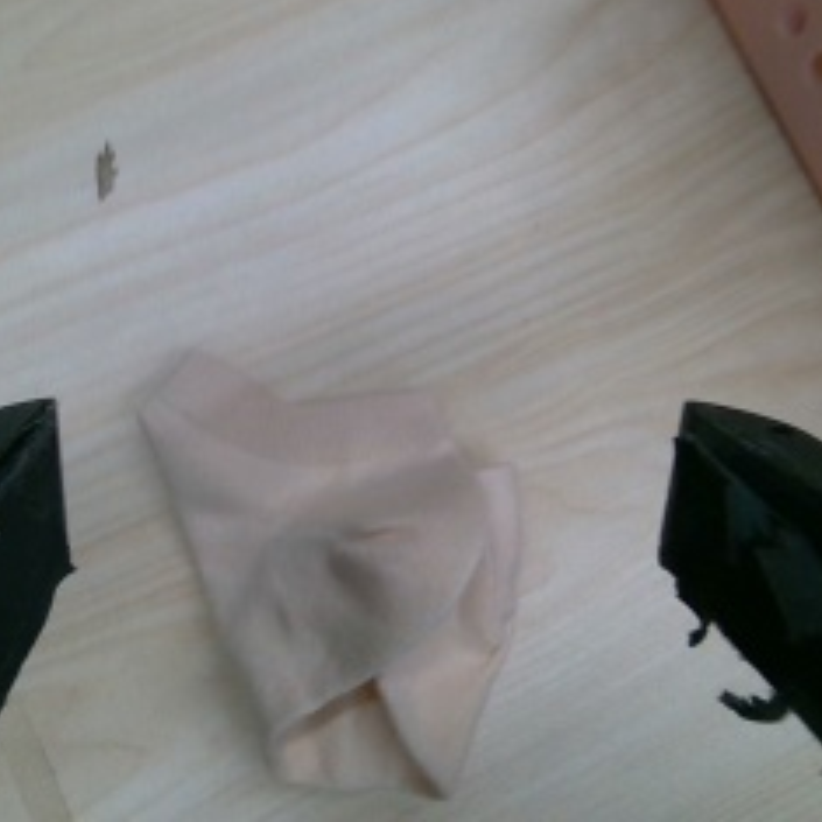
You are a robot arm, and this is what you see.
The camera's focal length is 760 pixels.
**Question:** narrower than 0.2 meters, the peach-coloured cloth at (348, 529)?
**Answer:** Yes.

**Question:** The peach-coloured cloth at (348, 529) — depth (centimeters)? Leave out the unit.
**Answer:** 20.0

